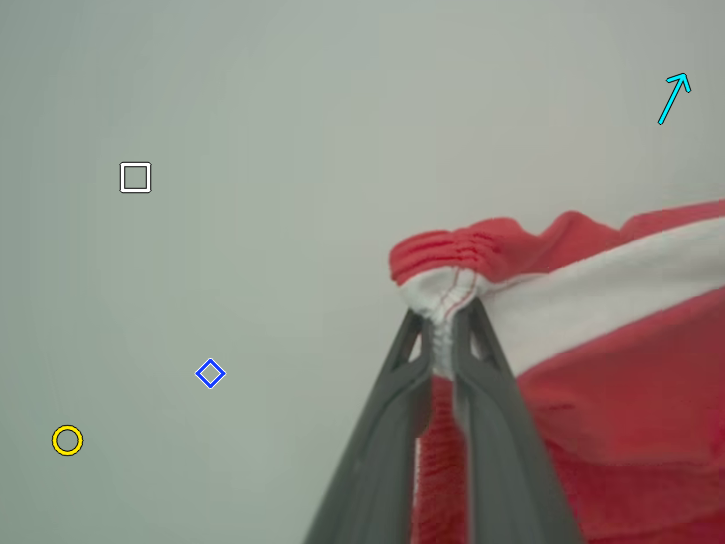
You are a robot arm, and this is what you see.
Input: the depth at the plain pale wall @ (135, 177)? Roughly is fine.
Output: 36 centimeters from the camera.
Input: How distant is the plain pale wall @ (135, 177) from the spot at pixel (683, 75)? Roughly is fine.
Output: It comes to 51 centimeters.
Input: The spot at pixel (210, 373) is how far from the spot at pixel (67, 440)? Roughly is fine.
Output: approx 13 centimeters
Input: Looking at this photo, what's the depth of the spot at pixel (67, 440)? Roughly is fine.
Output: I'd say 39 centimeters.
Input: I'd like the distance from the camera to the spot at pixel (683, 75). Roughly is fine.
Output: That's 40 centimeters.
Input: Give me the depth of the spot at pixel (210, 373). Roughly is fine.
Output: Roughly 40 centimeters.
